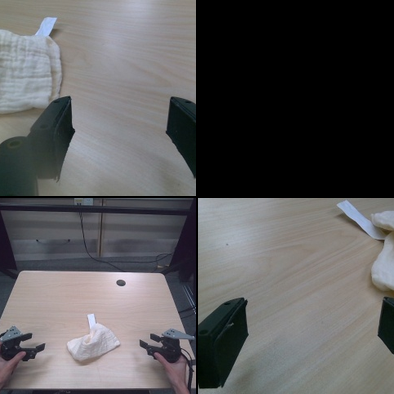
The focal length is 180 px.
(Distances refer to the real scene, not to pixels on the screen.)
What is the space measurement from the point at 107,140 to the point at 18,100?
0.372 feet

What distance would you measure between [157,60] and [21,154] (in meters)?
0.180

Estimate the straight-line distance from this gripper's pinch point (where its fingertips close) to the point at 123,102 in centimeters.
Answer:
6.3

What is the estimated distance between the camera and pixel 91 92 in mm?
191

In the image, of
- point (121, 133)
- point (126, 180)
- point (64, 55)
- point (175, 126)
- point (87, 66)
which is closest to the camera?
point (175, 126)

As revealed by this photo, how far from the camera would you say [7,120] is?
190 millimetres

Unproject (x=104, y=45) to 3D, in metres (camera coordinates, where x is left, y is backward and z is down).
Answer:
(-0.009, -0.243, -0.072)

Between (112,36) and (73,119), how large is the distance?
0.142m

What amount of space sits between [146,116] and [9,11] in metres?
0.409

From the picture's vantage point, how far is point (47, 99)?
0.633 feet

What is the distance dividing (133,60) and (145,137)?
0.102 meters

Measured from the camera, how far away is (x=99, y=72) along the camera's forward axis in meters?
0.209

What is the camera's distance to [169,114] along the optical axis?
0.099 m

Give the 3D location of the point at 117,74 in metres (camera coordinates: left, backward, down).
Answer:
(-0.023, -0.200, -0.026)

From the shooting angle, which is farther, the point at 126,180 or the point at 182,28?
the point at 182,28

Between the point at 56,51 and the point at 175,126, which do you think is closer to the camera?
the point at 175,126

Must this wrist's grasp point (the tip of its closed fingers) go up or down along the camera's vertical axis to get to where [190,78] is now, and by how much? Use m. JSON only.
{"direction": "up", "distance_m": 0.026}

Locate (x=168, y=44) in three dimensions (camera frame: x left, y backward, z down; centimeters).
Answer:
(-8.7, -21.5, -6.6)

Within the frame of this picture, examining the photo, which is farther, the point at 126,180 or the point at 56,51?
the point at 56,51

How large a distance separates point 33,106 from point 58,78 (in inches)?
1.75

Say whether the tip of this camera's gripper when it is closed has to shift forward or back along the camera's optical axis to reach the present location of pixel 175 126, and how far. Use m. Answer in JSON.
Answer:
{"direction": "back", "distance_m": 0.021}

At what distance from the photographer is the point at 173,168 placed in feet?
0.411

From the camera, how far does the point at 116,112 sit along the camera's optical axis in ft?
0.550

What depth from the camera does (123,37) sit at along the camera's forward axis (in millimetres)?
245

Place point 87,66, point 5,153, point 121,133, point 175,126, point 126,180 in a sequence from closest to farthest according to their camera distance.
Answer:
point 5,153 < point 175,126 < point 126,180 < point 121,133 < point 87,66

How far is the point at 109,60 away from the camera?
0.721ft

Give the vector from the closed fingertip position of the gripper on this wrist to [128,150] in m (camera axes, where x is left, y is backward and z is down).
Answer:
(-0.012, -0.029, 0.036)
